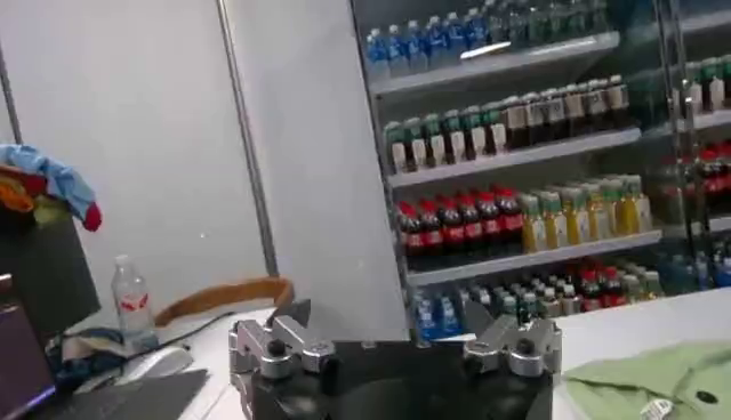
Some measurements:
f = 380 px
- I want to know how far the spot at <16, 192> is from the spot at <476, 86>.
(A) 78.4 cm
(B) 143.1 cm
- B
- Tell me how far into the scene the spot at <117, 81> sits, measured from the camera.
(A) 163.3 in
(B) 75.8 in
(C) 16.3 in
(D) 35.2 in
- B
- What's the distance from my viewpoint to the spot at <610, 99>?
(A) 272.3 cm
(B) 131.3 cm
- B
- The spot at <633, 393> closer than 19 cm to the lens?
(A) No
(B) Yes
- A
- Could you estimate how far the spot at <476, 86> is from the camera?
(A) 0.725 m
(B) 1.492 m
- B
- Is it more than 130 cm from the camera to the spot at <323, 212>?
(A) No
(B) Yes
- B
